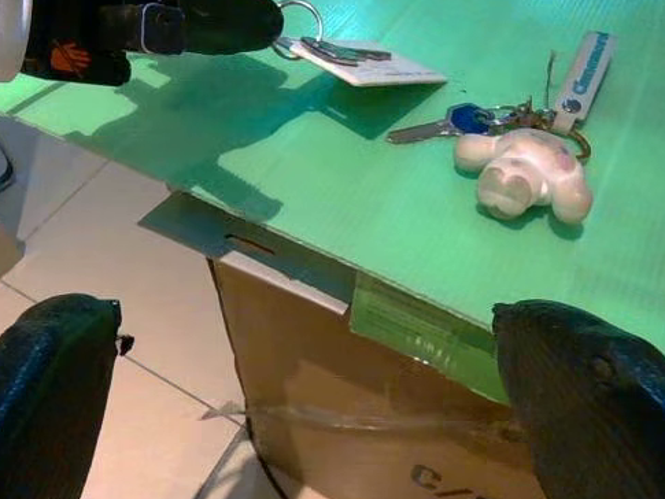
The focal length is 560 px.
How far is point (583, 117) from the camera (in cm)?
22.8
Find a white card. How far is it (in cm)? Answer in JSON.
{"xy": [394, 71], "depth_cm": 24.1}
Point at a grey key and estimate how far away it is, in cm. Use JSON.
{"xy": [466, 119], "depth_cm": 23.8}
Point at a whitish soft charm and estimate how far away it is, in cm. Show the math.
Position in the image: (531, 167)
Opposite edges: (461, 169), (584, 178)
Size in pixels = sqrt((584 - 461)^2 + (178 - 169)^2) = 123 px
Physical size: about 4.3 cm
Depth = focal length * physical size / size in pixels = 560 * 4.3 / 123 = 19.6 cm
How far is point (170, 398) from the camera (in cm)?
81.2
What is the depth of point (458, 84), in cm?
25.6
